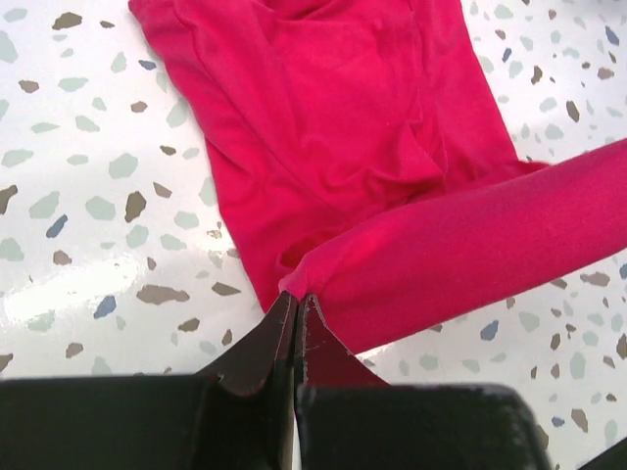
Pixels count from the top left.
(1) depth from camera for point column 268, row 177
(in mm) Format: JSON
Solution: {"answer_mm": 257}
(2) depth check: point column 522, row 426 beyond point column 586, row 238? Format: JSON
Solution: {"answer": false}
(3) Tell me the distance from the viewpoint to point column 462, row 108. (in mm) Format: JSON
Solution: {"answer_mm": 309}
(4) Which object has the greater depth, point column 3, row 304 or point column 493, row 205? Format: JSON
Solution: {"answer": "point column 3, row 304"}
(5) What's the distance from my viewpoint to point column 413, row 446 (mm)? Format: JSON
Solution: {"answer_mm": 30}
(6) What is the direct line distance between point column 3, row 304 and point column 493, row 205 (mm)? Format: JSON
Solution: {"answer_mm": 267}
